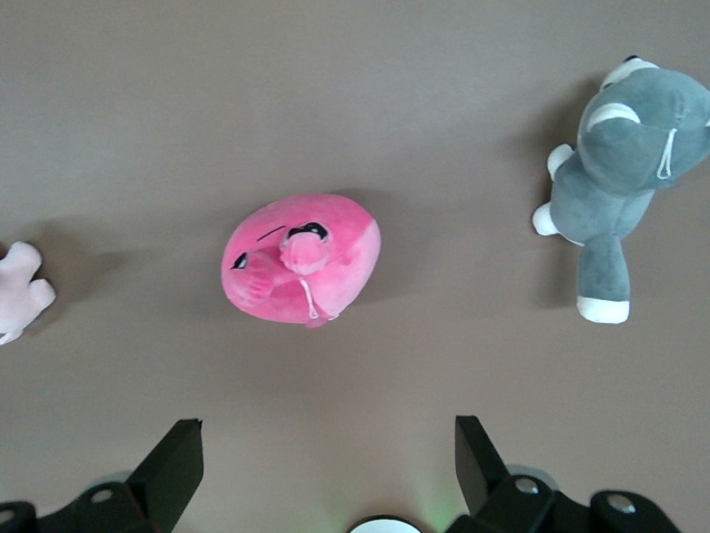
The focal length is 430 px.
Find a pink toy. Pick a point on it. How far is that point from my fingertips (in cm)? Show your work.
Where the fingertips would meet: at (329, 424), depth ~ 16.4 cm
Pink toy: at (300, 260), depth ~ 38.4 cm
Ahead = object depth - fingertip depth = 38.4 - 16.4 = 22.0 cm
Right of the fingertips ~ -4.0 cm
Down from the fingertips ~ -6.7 cm
Distance = sqrt(ahead**2 + right**2 + down**2) = sqrt(22.0**2 + (-4.0)**2 + (-6.7)**2) = 23.3 cm
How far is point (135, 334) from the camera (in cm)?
62.4
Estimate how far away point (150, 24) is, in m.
0.505
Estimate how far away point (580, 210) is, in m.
0.471
